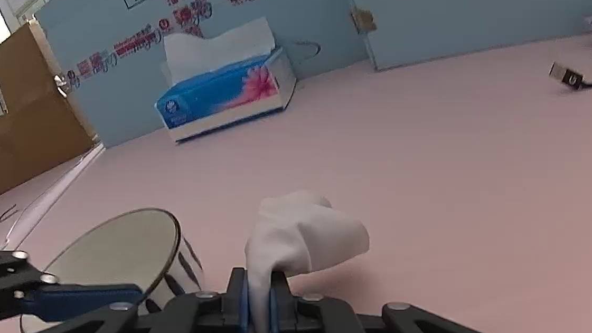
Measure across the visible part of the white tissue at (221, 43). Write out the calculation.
True size ≈ 14.1 cm
Endpoints: (167, 60), (270, 28)
Apparent size = sqrt((270 - 167)^2 + (60 - 28)^2) = 108 px
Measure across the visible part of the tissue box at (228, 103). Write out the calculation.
True size ≈ 6.6 cm
Endpoints: (218, 69), (235, 123)
Apparent size = sqrt((235 - 218)^2 + (123 - 69)^2) = 57 px
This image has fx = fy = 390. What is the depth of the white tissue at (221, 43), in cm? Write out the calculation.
Depth = focal length * true size / apparent size = 390 * 14.1 / 108 = 50.9 cm
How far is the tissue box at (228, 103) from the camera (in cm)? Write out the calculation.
Depth = focal length * true size / apparent size = 390 * 6.6 / 57 = 45.2 cm
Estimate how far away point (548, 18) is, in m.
0.31
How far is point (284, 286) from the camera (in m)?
0.12
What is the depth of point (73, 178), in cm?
59.3
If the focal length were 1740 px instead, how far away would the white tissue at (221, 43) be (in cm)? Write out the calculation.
Depth = focal length * true size / apparent size = 1740 * 14.1 / 108 = 227.2 cm
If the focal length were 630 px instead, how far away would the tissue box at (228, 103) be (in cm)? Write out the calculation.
Depth = focal length * true size / apparent size = 630 * 6.6 / 57 = 72.9 cm
